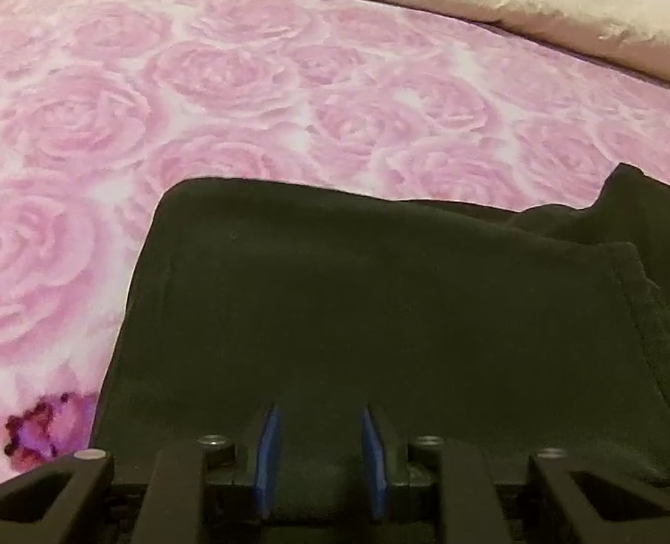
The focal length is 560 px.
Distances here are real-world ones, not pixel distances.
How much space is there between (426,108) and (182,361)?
1.089 feet

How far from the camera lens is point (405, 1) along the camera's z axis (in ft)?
2.05

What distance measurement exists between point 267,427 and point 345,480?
57mm

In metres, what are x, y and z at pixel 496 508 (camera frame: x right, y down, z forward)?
(0.024, 0.035, 0.076)

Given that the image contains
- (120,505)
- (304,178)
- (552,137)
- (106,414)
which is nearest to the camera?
(120,505)

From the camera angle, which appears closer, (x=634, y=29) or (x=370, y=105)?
(x=370, y=105)

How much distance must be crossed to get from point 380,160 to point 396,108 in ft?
0.28

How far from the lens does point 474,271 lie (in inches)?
10.00

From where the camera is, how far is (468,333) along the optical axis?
0.755ft

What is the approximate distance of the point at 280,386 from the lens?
0.19 m

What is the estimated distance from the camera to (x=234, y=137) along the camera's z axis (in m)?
0.36

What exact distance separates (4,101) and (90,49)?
0.11 m

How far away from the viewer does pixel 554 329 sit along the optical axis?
241 millimetres

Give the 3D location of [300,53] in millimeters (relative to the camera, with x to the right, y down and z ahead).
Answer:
(-31, -200, 485)

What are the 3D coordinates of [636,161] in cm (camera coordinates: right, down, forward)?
(28.5, -10.4, 46.8)

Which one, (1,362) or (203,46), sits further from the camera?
(203,46)

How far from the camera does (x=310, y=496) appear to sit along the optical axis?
0.517ft

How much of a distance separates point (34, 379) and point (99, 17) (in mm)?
421

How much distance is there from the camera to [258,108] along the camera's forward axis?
0.40 m

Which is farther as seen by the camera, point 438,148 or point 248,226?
point 438,148

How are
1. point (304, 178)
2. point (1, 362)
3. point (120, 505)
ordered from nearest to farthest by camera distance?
point (120, 505) → point (1, 362) → point (304, 178)

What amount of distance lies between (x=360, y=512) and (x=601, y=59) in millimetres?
754

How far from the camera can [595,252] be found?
28.5 centimetres
